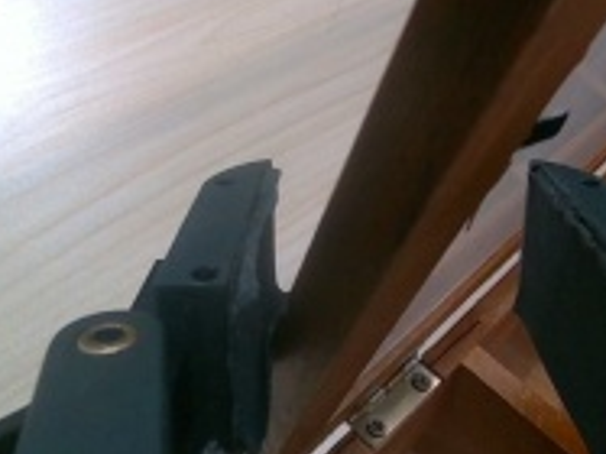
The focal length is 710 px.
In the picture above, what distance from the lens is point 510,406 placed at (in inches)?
6.47

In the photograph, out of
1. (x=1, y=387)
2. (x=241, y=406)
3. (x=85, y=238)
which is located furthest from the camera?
(x=85, y=238)

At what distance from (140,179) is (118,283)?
0.05m

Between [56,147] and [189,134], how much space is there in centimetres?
5.0

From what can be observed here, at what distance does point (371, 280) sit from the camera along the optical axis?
7.1cm

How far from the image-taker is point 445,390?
17.5 cm

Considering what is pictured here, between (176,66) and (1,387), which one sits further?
(176,66)

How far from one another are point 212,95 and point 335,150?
0.06 meters

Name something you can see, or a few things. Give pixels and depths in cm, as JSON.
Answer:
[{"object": "brass hinge", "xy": [390, 403], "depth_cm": 15.9}]

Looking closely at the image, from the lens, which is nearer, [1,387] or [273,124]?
[1,387]

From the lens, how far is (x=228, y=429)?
0.08 metres

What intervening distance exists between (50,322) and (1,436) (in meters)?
0.16

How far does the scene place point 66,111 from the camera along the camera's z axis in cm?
27.9

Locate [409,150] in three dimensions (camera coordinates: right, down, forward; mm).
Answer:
(9, -7, 61)

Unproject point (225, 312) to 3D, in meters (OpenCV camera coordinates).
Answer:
(-0.008, 0.008, 0.072)

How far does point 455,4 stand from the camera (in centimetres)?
5.1

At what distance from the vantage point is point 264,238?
0.09m

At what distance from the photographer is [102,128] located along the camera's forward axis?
0.907 feet
